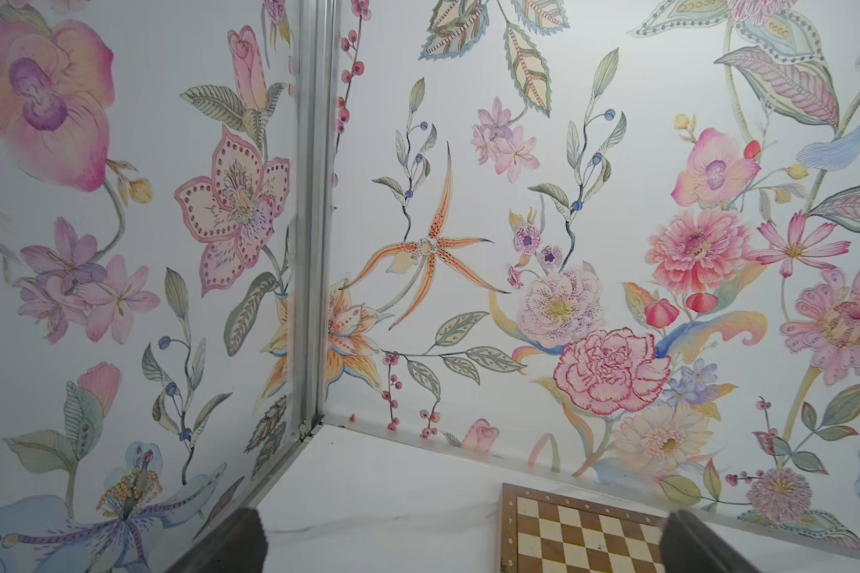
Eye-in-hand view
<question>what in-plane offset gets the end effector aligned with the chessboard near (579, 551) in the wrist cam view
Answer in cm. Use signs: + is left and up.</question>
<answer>(-11.5, -32.3)</answer>
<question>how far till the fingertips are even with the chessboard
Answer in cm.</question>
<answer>21.1</answer>
